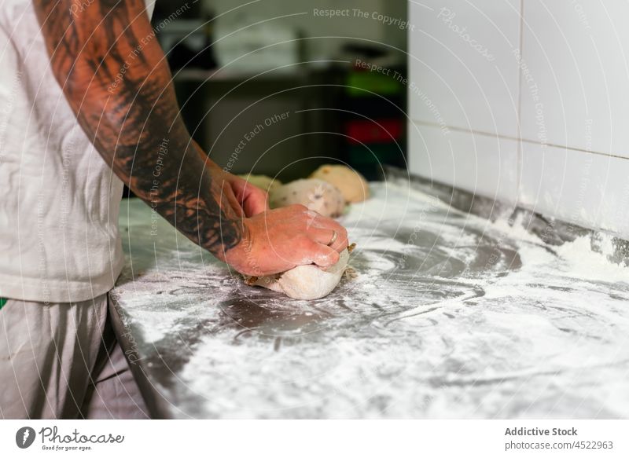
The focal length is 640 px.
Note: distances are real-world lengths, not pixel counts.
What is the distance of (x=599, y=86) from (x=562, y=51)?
0.10m

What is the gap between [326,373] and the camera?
638mm

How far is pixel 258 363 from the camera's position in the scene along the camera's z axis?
0.67m

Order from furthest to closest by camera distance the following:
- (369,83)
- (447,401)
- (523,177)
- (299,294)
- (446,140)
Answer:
(369,83) → (446,140) → (523,177) → (299,294) → (447,401)

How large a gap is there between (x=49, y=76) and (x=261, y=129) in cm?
199

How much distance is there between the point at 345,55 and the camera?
271cm

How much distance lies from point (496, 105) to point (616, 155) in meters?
0.33

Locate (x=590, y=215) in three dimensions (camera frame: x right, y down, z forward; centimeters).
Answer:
(43, -2, 101)

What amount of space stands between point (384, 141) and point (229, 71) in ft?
2.34

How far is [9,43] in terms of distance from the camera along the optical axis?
2.59 feet

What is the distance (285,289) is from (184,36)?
1.99 meters

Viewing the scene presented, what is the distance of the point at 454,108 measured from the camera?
1.39 metres

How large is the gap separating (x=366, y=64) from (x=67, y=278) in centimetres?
180

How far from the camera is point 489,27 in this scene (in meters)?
1.22

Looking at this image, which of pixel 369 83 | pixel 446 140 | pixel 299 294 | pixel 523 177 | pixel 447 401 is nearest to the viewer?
pixel 447 401

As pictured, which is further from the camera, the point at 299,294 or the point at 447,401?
the point at 299,294

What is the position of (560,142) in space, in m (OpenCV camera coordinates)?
(0.41, -0.14, 1.07)

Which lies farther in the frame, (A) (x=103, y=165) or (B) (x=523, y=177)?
(B) (x=523, y=177)

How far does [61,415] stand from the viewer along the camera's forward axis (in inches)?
36.5

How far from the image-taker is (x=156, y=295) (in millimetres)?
892

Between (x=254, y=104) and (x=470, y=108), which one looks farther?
(x=254, y=104)

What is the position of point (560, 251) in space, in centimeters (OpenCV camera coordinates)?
(39, 4, 101)

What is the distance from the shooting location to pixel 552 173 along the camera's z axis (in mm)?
1099
